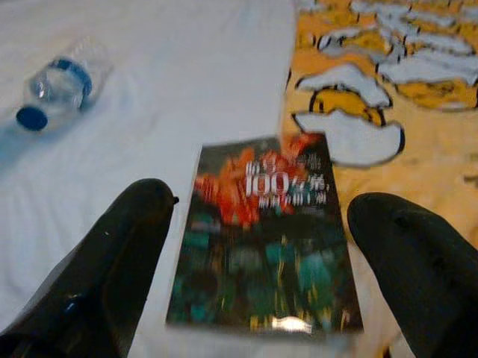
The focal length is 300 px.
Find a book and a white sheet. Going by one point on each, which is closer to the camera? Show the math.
Book: at (264, 261), depth ≈ 25.3 cm
White sheet: at (198, 77), depth ≈ 49.2 cm
Comparison: 25.3 < 49.2
Closer to the camera: book
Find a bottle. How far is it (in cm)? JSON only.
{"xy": [67, 86], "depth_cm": 38.5}
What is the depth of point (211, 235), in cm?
27.6
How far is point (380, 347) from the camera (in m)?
0.229
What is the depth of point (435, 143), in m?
0.370
